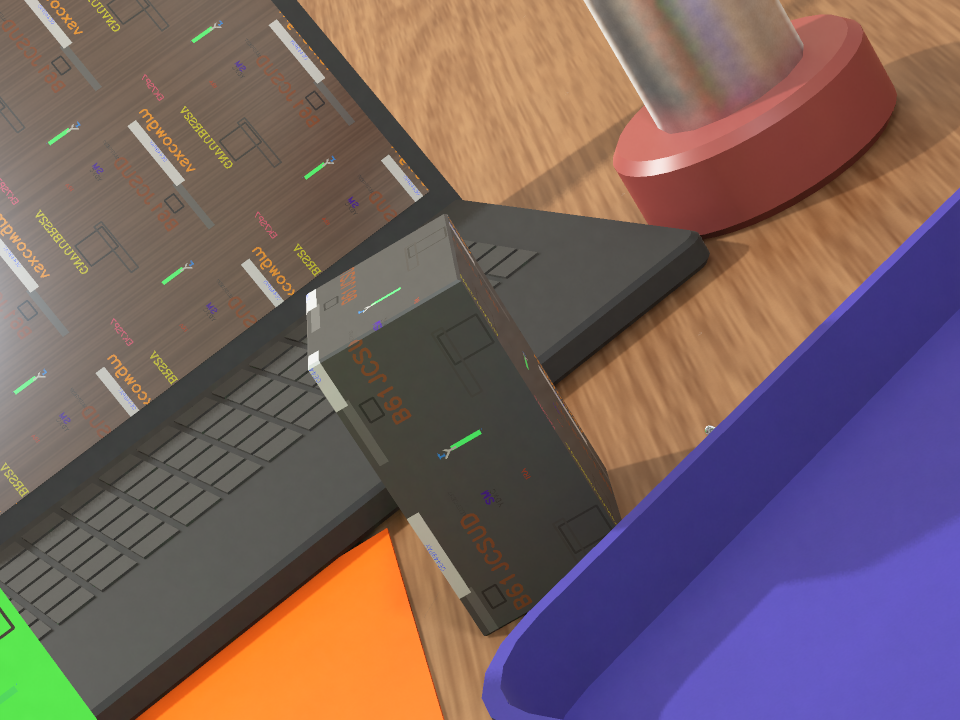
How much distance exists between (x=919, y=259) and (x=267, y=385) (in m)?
0.336

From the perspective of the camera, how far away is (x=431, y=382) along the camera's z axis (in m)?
0.731

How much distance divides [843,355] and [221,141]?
0.413 meters

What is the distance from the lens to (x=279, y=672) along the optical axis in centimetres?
81.4

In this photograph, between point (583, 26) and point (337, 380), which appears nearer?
point (337, 380)

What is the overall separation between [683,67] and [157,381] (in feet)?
0.882

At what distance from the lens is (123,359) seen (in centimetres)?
105.8

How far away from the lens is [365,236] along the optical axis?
42.79 inches

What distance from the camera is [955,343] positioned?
0.750m

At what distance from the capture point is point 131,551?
3.096 ft

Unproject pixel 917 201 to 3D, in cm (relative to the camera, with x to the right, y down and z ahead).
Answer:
(14.5, -5.2, 86.3)

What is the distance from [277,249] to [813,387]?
38.9cm

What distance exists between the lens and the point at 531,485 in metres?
0.744

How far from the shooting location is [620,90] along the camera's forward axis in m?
1.152

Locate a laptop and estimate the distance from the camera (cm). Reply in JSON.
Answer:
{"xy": [199, 318], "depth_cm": 106.7}

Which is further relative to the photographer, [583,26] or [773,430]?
[583,26]

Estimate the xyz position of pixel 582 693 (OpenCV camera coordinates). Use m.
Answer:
(0.027, 0.089, 0.692)

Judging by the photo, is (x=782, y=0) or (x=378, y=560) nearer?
(x=378, y=560)
